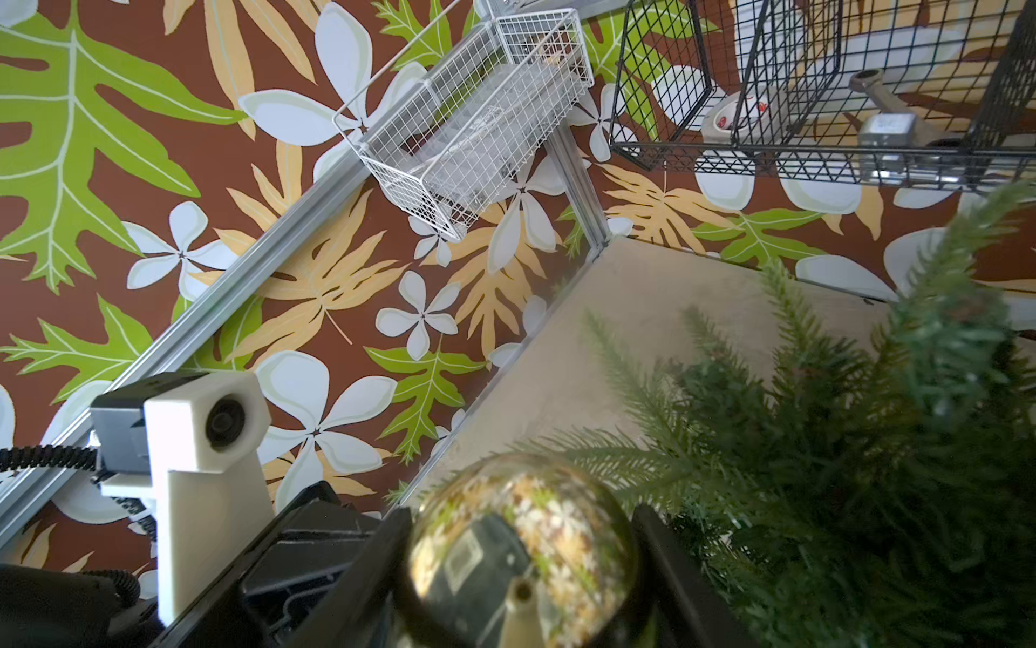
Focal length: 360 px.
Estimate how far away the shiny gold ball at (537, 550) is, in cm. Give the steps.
True size ≈ 4.4 cm
Edges: (407, 548), (637, 552)
Apparent size = √((637 - 407)² + (552 - 548)²) = 230 px
Depth = focal length · true size / apparent size = 360 · 4.4 / 230 = 6.9 cm
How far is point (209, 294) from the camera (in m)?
0.410
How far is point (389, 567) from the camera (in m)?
0.070
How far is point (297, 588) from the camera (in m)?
0.138
